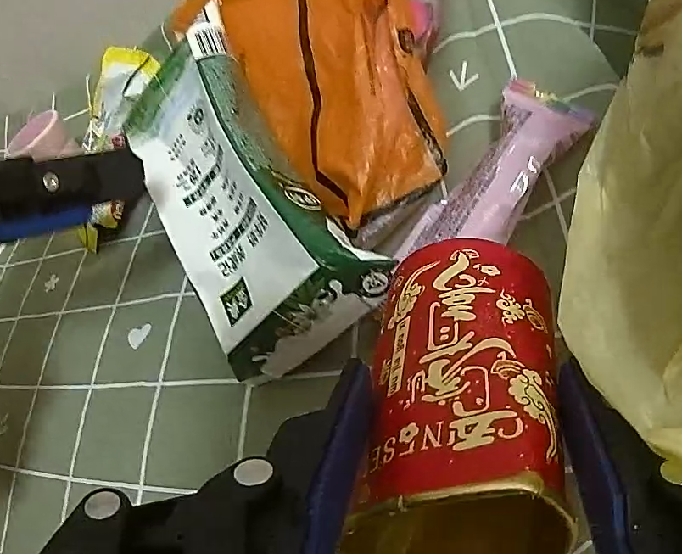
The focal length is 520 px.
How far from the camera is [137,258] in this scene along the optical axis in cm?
29.2

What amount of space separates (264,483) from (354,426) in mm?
27

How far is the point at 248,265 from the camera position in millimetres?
190

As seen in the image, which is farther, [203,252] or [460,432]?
[203,252]

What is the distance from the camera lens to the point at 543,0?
0.22 metres

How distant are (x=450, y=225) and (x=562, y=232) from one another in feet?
0.14

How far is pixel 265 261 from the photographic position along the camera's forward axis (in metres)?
0.18

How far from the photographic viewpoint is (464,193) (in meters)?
0.19

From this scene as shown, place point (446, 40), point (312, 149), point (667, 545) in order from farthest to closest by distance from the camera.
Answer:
point (446, 40), point (312, 149), point (667, 545)

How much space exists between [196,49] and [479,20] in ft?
0.44

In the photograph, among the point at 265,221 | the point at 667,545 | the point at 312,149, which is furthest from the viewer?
the point at 312,149

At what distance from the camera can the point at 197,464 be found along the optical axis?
0.654 ft

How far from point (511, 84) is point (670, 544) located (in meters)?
0.18

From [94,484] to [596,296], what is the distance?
0.22m

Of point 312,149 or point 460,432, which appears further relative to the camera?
point 312,149

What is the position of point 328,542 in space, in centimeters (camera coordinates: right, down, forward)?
(-0.4, 4.3, 7.8)

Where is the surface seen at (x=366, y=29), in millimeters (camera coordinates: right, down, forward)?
(7, -99, 194)

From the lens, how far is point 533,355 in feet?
0.37

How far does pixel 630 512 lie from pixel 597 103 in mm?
179

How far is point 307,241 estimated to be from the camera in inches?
6.71

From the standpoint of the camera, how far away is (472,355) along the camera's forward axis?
11.2cm

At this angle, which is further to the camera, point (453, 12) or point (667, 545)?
point (453, 12)

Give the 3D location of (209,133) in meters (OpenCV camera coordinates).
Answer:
(-0.054, -0.055, 0.200)
